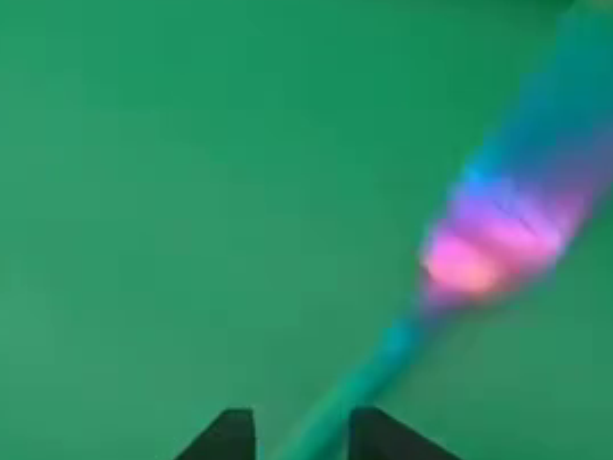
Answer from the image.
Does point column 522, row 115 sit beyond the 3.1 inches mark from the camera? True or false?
true
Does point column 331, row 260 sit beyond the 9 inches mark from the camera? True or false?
false
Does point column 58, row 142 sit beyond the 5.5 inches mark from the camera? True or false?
true
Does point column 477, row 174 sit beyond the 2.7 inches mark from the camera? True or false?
true
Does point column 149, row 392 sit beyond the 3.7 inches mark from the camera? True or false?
true
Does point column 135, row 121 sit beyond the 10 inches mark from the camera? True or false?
false
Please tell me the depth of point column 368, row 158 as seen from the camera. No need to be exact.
around 7 inches
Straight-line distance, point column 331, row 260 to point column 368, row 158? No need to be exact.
around 1 inch
